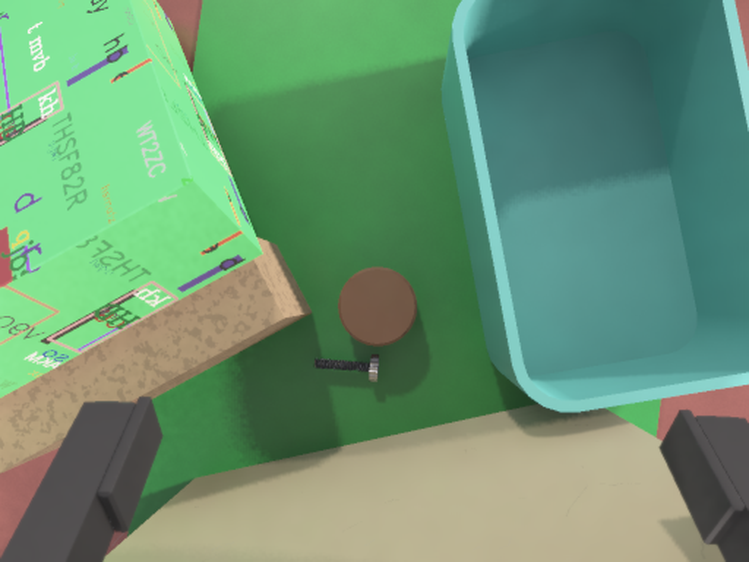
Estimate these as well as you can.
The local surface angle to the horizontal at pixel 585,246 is 0 degrees.
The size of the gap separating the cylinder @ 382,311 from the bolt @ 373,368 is 5 mm.
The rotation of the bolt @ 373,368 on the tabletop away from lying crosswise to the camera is 4 degrees.
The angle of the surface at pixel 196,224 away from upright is 27 degrees.
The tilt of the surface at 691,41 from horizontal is 90 degrees.
